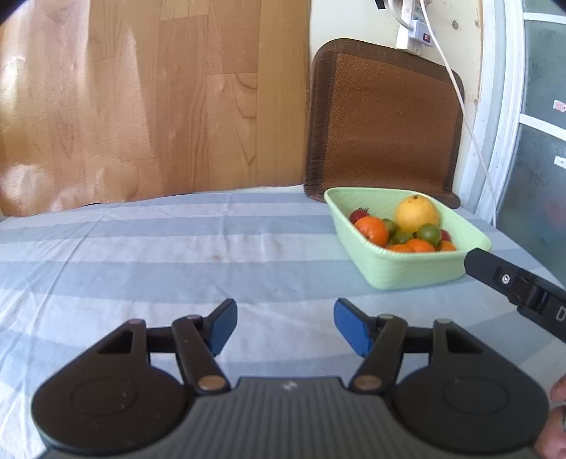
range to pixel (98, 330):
17.2 centimetres
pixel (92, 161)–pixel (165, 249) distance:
31.1 centimetres
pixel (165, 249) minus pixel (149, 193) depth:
-16.4 centimetres
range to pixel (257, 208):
41.1 centimetres
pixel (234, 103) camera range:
40.3 centimetres
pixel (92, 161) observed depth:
39.0 centimetres
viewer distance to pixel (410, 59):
37.5 centimetres
